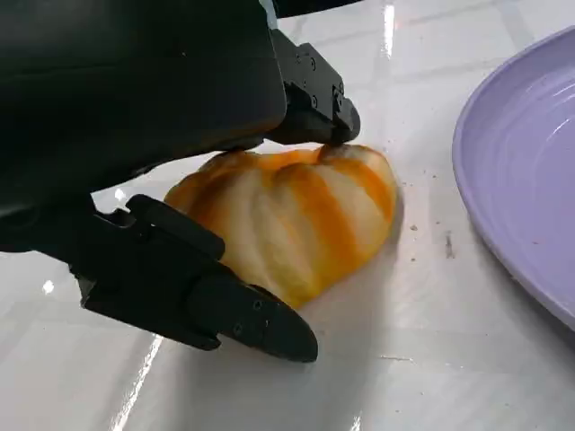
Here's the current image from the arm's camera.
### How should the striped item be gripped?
Gently, without squashing it.

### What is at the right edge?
It is a round purple plate, partly out of view.

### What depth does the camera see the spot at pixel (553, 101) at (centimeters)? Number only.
16.8

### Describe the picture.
Black gripper fingers surround an orange-and-white striped item that looks like bread, on a shiny white surface beside a purple plate.

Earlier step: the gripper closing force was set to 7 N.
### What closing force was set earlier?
7 N

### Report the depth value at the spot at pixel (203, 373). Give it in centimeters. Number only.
14.1

